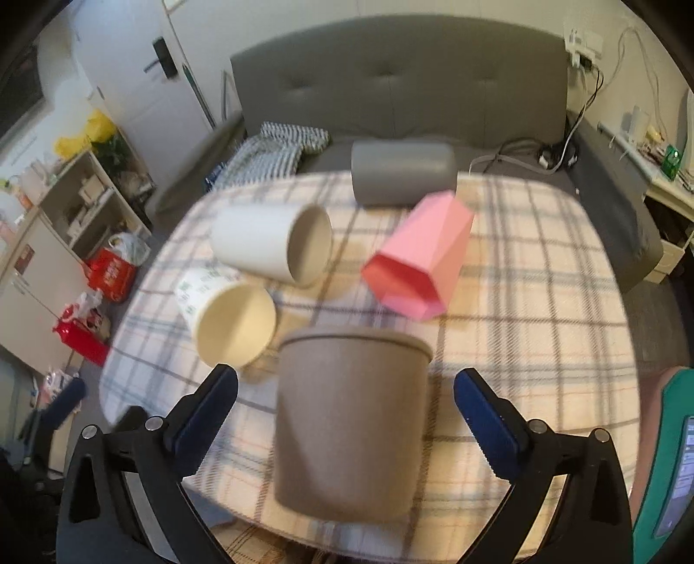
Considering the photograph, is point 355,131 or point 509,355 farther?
point 355,131

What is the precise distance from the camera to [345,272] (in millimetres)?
241

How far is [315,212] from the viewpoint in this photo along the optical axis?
0.723ft

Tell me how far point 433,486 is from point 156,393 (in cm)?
25.8

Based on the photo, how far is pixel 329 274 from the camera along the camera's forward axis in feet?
0.80

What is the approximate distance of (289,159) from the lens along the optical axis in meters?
0.70

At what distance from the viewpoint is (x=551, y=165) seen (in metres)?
0.56

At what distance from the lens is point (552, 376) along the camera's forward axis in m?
0.15

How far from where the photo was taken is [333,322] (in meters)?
0.21

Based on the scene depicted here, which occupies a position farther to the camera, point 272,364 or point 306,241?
point 306,241

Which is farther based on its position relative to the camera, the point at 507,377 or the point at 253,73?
the point at 253,73

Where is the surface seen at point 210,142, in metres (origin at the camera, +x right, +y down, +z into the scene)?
(-0.501, -0.546, 0.775)

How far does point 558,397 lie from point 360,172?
257 millimetres

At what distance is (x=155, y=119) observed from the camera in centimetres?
99.8

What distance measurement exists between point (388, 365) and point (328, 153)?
82.6 centimetres

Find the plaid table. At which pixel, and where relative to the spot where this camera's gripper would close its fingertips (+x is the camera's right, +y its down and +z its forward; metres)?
(529, 304), offset (0.152, -0.026, 0.057)

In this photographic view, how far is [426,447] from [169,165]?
191.1 cm

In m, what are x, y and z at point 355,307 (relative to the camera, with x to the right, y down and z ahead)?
(0.007, 0.013, 0.219)
